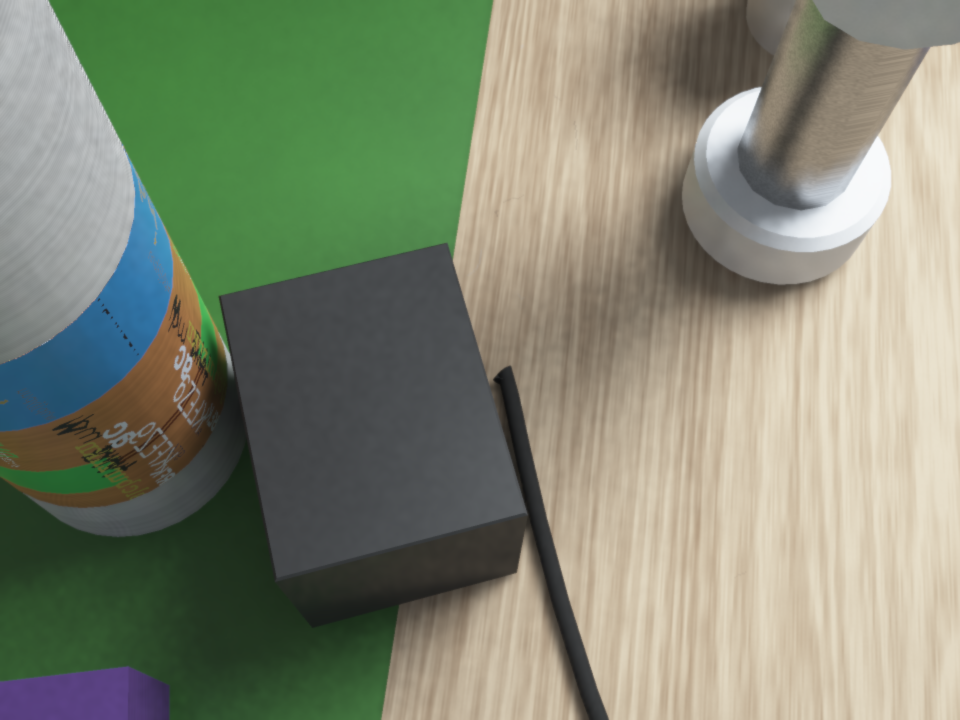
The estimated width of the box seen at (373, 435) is 7.5 cm.
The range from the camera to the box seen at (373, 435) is 32.9 cm.
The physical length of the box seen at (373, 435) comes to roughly 11.9 cm.
